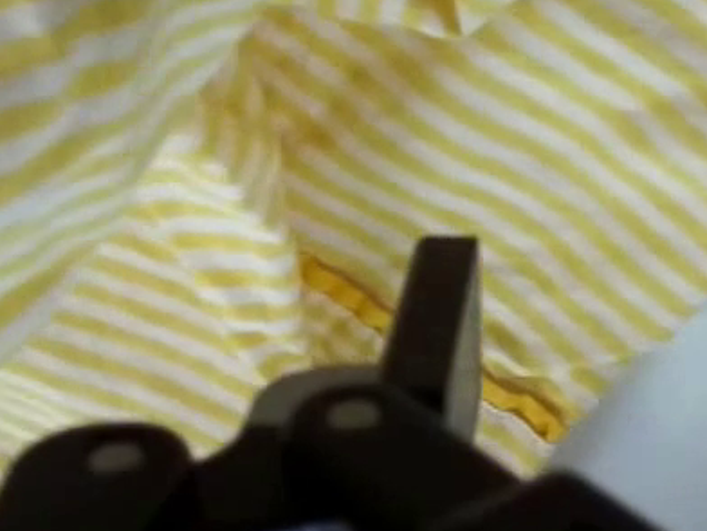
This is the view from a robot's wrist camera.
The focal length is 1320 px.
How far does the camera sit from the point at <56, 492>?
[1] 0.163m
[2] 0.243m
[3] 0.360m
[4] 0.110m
4

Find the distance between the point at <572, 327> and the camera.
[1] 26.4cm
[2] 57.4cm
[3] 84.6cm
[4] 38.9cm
1

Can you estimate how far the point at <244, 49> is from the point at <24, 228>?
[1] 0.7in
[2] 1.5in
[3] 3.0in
3

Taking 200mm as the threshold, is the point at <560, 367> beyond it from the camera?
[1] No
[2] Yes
2

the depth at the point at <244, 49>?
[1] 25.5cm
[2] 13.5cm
1

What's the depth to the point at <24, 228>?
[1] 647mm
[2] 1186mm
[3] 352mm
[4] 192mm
4

